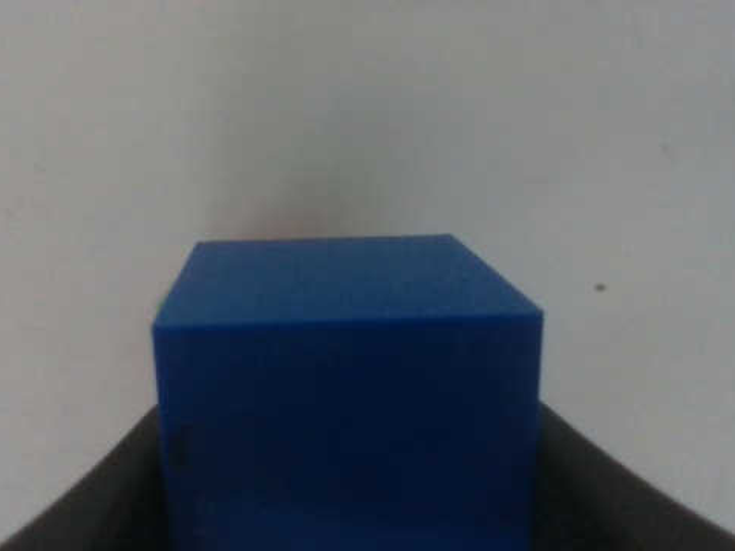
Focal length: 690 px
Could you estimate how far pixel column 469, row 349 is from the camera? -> 4.3 inches
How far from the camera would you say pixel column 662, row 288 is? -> 11.5 inches
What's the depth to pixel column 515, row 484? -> 4.4 inches
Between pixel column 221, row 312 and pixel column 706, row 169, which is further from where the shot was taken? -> pixel column 706, row 169
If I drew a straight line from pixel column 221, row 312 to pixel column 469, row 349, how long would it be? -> 1.5 inches
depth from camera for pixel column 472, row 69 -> 10.8 inches
